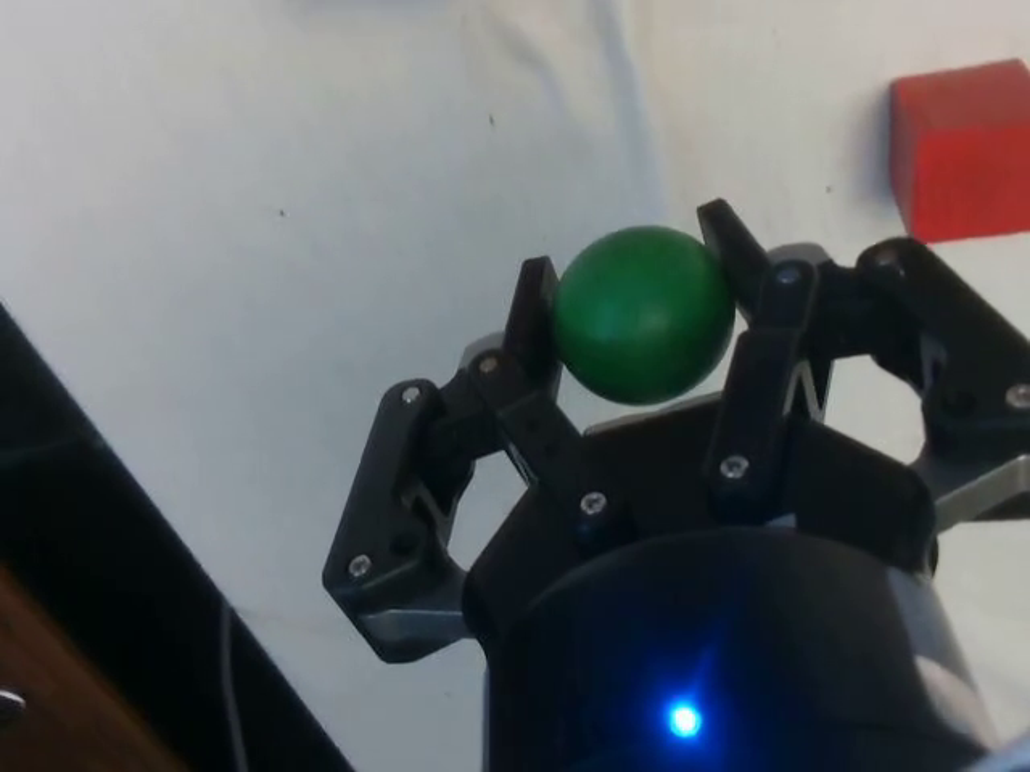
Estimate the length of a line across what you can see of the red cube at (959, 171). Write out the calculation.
Actual size ≈ 6.7 cm
Edge pixels: (959, 69), (959, 237)
Size in pixels = 237 − 69 = 168 px
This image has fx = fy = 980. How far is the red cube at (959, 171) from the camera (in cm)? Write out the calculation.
Depth = focal length × actual size ÷ size in pixels = 980 × 6.7 ÷ 168 = 39.1 cm
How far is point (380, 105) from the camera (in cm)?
43.0
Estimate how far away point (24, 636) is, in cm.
79.8
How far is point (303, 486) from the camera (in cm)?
60.0
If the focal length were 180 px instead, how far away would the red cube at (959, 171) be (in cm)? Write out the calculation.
Depth = focal length × actual size ÷ size in pixels = 180 × 6.7 ÷ 168 = 7.2 cm
